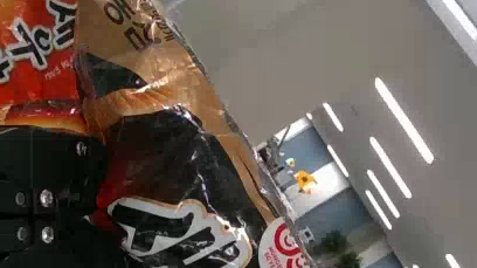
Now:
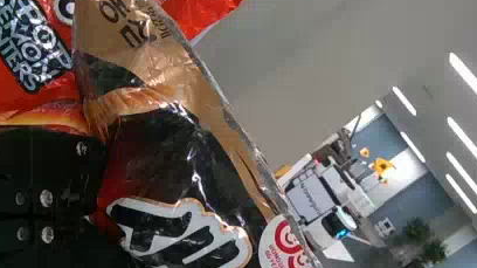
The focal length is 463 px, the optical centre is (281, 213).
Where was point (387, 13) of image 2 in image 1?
[314, 41]
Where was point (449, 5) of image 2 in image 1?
[372, 40]
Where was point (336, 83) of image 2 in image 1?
[261, 100]
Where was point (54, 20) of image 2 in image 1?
out of view
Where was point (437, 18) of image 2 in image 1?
[361, 50]
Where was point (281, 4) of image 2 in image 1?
[212, 19]
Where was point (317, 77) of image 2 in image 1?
[243, 93]
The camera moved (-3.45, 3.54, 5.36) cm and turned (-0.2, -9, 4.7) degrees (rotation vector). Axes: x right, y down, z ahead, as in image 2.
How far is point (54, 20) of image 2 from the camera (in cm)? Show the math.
In image 1: out of view, so can't triangulate
Depth ≈ 23.4 cm
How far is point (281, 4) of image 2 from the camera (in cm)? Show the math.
In image 1: (212, 19)
Lens distortion: small
Without the rotation = (212, 19) rotated by (0.2, 9, -4.7) degrees = (270, 23)
Shift in y = 23 − 4 = 19 px
Pixels from centre = 23 − 213 = -190 px
Depth = (focal length × move down − pixels from centre × move ahead) / shift = (463 × 3.54 − (-190) × 5.36) / 19 = (1639.02 − (-1018.4)) / 19 = 2657.42 / 19 = 139.9 cm
